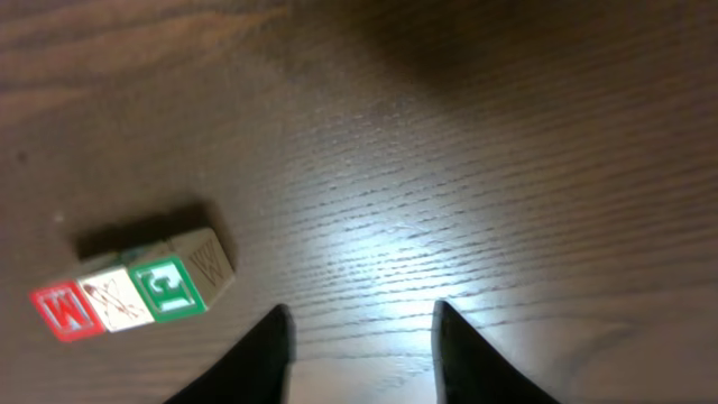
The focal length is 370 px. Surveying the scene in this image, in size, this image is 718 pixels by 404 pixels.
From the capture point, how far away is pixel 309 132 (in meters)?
0.161

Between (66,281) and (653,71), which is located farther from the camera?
(66,281)

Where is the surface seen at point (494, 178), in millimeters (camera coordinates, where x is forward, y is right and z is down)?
(156, 59, -9)

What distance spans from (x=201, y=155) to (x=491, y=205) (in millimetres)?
136

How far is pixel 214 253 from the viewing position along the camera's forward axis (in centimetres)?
18.0

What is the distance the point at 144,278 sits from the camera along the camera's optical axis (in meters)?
0.163

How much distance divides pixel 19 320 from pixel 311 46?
0.815 feet

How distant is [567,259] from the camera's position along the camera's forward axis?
6.43 inches

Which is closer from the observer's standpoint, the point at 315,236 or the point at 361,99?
the point at 361,99

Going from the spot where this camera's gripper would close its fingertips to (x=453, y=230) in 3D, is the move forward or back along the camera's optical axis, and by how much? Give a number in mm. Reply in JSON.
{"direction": "forward", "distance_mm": 72}

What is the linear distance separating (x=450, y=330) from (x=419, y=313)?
11.1 centimetres

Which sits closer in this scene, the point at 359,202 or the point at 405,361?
the point at 359,202

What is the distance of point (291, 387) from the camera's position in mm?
212

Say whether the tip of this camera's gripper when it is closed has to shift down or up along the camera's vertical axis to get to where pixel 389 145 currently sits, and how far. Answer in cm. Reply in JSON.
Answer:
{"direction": "up", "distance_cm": 5.9}

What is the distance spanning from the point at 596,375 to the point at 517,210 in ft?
0.327

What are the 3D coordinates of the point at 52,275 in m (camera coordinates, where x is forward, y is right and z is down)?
(0.210, -0.177, 0.044)

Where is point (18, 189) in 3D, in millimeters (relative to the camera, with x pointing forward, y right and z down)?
(193, -181, -6)

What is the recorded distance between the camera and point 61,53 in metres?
0.165

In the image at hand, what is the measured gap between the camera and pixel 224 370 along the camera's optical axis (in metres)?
0.061

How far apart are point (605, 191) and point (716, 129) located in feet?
0.140

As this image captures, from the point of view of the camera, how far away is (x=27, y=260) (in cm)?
20.9

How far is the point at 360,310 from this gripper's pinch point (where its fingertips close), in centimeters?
9.6

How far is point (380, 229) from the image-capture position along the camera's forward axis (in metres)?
0.171

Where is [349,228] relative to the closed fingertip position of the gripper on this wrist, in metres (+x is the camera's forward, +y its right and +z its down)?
(0.079, -0.003, -0.022)

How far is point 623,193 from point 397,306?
112 millimetres
